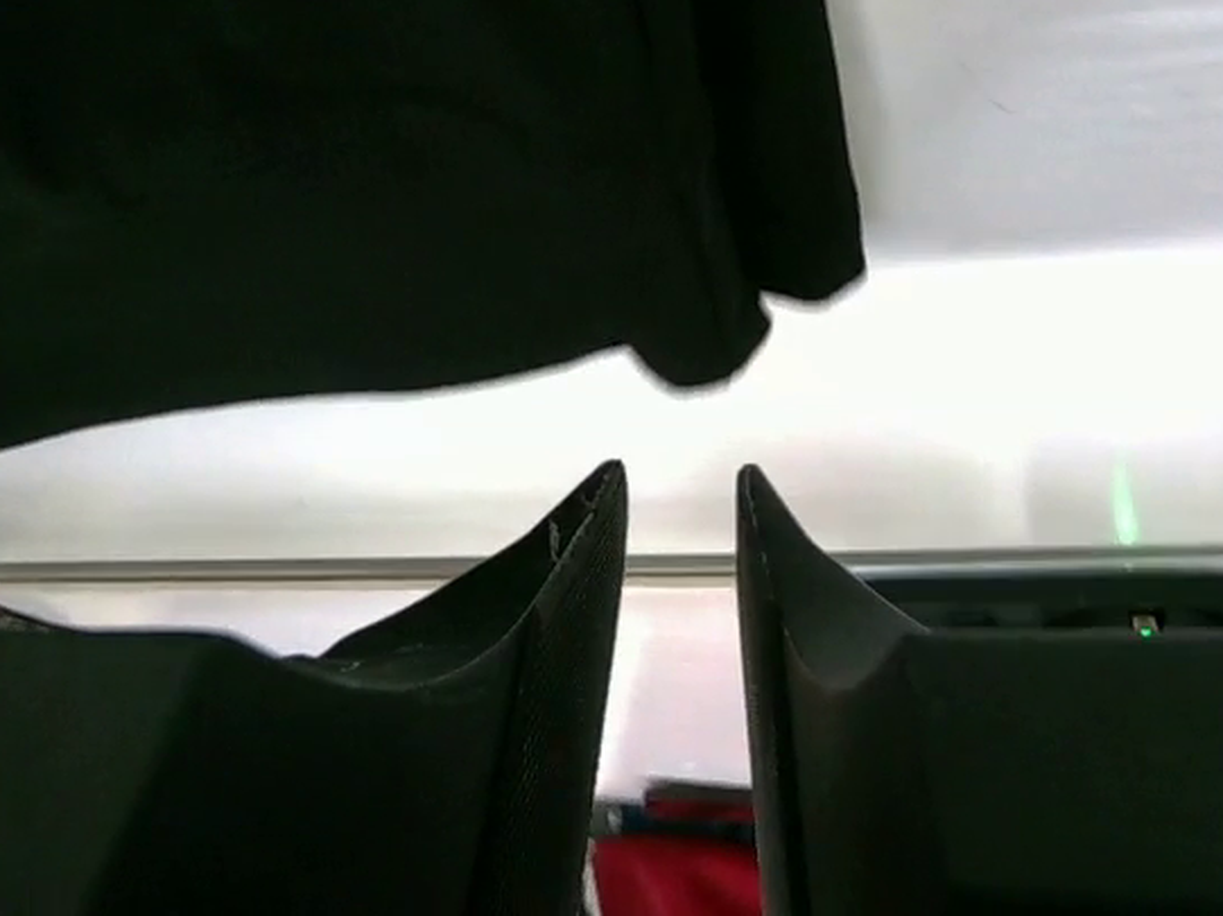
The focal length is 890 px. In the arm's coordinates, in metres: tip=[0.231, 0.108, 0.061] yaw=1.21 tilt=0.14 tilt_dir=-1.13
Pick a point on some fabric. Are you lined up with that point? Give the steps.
Fabric: pixel (344, 111)
Spot straight below the gripper: (711, 251)
Error right in the picture ≈ -0.067 m
Error up in the picture ≈ 0.028 m
Picture right, in the arm's axes = (cos(yaw), sin(yaw)) = (cos(1.21), sin(1.21)) = (0.353, 0.936)
Picture up, in the arm's axes = (-sin(yaw), cos(yaw)) = (-0.936, 0.353)
Move = error right × picture right + error up × picture up = -0.067 × (0.353, 0.936) + 0.028 × (-0.936, 0.353) = (-0.050, -0.053) m
Target = tip + move = (0.231, 0.108) + (-0.050, -0.053) = (0.181, 0.055) m
Distance to move = √((-0.050)² + (-0.053)²) = 0.073 m
Lined up (within 0.02 m)? 0.073 ≥ 0.02, so no
